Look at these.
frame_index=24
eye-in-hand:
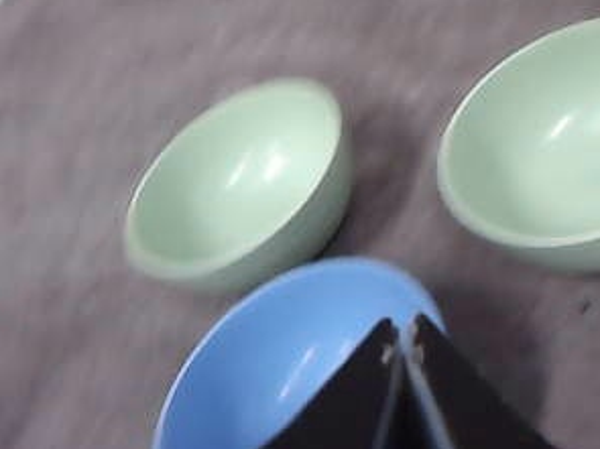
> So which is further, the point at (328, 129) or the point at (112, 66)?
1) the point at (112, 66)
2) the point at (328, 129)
1) the point at (112, 66)
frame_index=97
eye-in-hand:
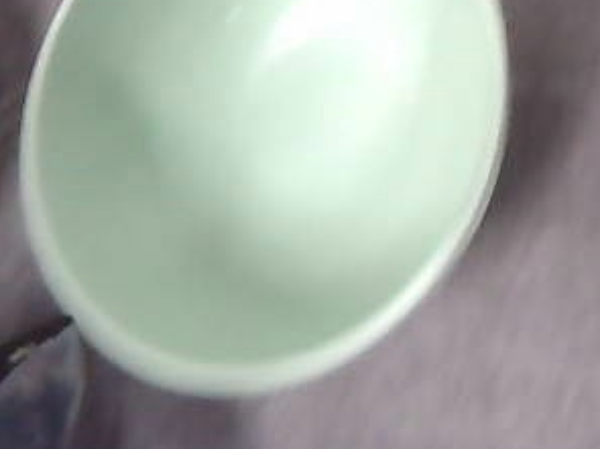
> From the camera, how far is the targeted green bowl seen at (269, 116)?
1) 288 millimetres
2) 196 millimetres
1) 288 millimetres
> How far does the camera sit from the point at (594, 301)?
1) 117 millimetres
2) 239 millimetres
2) 239 millimetres
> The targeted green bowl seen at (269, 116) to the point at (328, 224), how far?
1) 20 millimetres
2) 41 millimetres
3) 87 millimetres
2) 41 millimetres
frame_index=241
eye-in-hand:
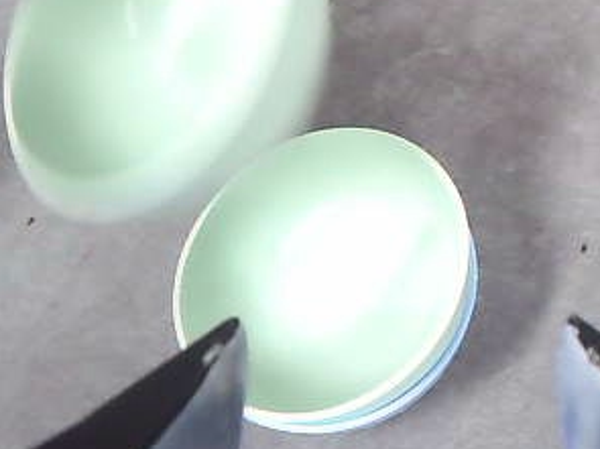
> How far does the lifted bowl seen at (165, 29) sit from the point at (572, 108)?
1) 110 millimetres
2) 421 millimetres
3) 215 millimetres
3) 215 millimetres
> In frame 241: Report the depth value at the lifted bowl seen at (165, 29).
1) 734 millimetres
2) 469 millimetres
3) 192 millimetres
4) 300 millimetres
2) 469 millimetres
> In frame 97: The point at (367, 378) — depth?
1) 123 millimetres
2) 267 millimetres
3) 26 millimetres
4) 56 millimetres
2) 267 millimetres
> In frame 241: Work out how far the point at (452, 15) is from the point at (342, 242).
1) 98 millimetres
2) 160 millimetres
2) 160 millimetres
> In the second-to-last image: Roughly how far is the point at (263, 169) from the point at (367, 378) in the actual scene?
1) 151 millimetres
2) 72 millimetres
2) 72 millimetres
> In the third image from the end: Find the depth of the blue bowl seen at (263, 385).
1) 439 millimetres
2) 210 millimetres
1) 439 millimetres
